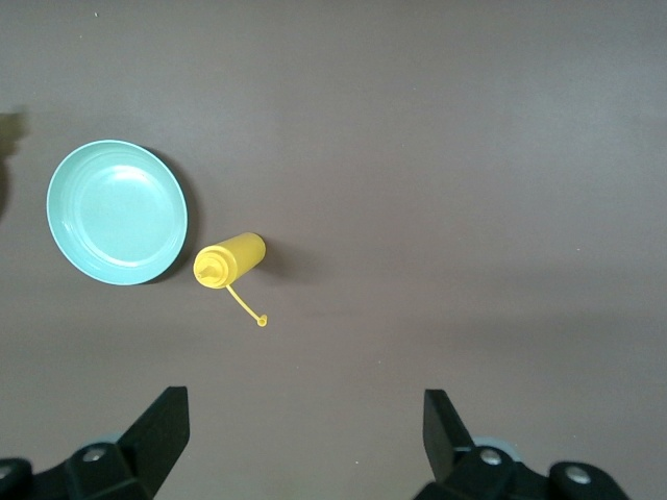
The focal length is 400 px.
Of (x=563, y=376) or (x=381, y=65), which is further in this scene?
(x=563, y=376)

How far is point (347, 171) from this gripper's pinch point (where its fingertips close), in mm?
418

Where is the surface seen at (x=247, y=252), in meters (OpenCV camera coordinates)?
(-0.106, 0.001, 0.484)

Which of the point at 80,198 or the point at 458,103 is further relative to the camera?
the point at 80,198

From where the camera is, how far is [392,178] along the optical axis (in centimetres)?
54.3

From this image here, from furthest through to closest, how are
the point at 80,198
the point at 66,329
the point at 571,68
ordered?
the point at 66,329 → the point at 80,198 → the point at 571,68

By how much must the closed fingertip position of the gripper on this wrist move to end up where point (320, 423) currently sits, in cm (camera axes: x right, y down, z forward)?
(-1.3, 20.2, 44.9)

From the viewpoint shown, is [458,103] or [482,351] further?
[482,351]

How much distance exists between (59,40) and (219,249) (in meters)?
0.388

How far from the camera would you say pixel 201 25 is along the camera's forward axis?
524mm

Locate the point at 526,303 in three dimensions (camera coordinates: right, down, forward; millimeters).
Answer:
(267, 72, 561)

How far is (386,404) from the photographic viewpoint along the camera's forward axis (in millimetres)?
600

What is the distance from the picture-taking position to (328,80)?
52.7 centimetres

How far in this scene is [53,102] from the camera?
1.817 feet

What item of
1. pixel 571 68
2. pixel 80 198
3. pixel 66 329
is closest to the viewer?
pixel 571 68

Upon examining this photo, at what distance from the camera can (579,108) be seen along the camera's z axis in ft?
1.687

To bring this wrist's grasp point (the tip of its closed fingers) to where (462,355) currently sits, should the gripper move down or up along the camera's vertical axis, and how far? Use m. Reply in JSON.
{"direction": "down", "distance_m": 0.090}

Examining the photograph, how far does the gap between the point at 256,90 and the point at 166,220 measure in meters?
0.219

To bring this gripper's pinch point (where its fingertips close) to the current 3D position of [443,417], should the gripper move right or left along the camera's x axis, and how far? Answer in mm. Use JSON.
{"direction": "right", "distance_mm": 44}

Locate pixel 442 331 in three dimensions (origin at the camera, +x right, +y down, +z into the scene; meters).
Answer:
(0.152, 0.114, 0.575)

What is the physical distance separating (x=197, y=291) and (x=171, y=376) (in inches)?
5.71

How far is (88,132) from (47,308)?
27.4 cm

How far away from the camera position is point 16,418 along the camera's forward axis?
64.3 cm

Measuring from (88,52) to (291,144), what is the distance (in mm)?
301

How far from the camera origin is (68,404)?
634mm

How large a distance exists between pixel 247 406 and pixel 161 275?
237 mm

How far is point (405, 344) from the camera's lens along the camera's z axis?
0.581m
